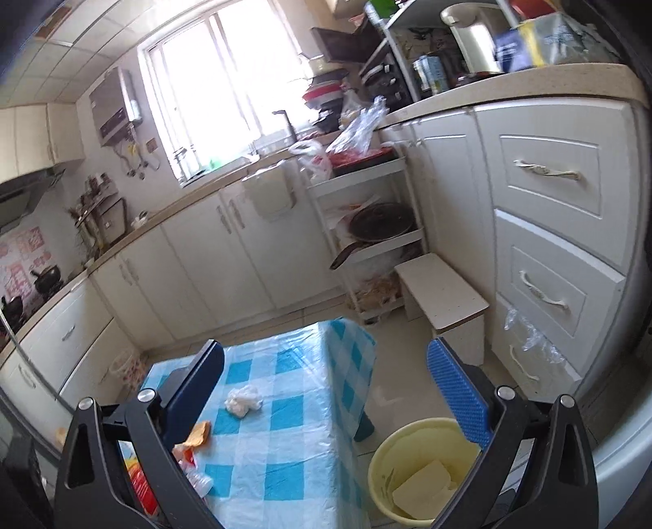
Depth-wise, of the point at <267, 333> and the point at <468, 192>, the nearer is the point at <468, 192>.
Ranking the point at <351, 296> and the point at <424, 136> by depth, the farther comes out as the point at <351, 296>.
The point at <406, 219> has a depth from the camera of 93.1 centimetres.
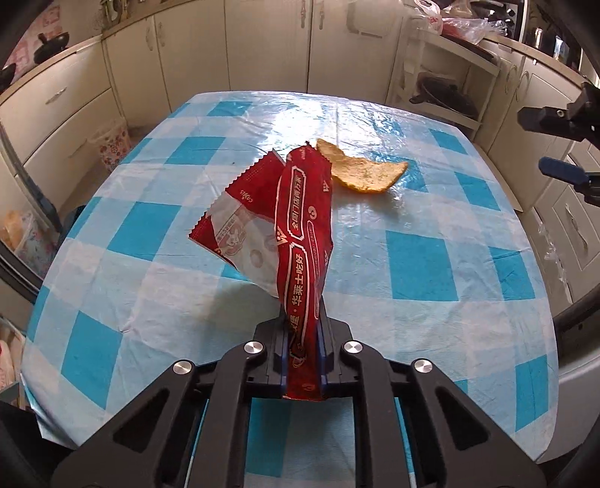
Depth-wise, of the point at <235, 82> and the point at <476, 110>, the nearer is the point at <476, 110>.
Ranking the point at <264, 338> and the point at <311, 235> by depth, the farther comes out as the point at <311, 235>.
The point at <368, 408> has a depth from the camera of 4.9 centimetres.
